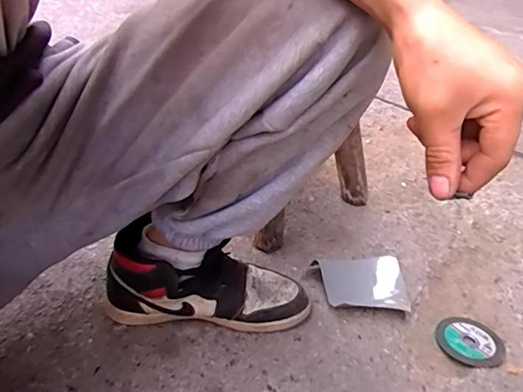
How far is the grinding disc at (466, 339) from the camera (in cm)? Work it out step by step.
Edges: (436, 326), (505, 358)
Real size ~ 10.3 cm
Size in pixels = sqrt((505 - 436)**2 + (358 - 326)**2) = 76 px
Focal length ~ 460 px
Distance from the camera = focal length * real size / size in pixels = 460 * 10.3 / 76 = 62.3 cm
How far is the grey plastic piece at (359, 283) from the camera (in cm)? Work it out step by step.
Edges: (307, 270), (400, 269)
Real size ~ 13.5 cm
Size in pixels = sqrt((400 - 307)**2 + (270 - 269)**2) = 93 px
Distance from the camera = focal length * real size / size in pixels = 460 * 13.5 / 93 = 66.8 cm
